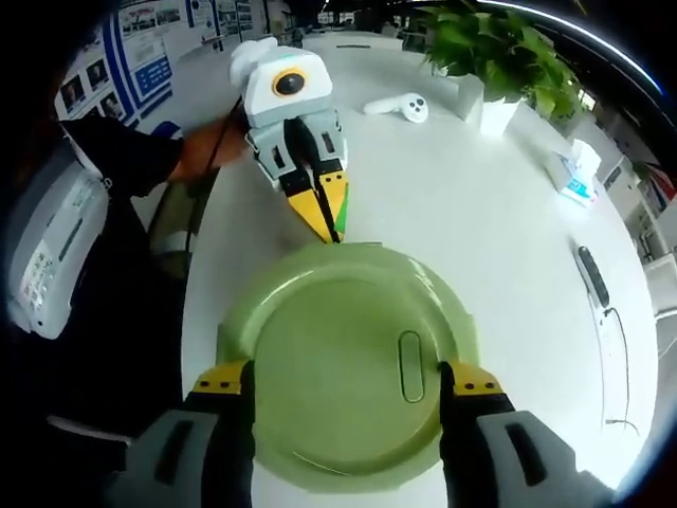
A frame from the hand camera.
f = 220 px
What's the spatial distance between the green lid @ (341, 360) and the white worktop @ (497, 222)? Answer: About 27.6cm.
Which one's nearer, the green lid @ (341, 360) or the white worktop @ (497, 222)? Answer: The green lid.
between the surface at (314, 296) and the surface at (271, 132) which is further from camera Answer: The surface at (271, 132).
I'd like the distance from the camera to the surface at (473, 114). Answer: About 36.7cm.
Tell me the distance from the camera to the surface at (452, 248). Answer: About 23.9cm.
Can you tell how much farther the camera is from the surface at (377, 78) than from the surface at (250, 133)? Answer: About 36.2cm.
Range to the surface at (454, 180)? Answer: About 29.5cm.
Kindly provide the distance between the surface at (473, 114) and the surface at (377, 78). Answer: About 34.9cm.
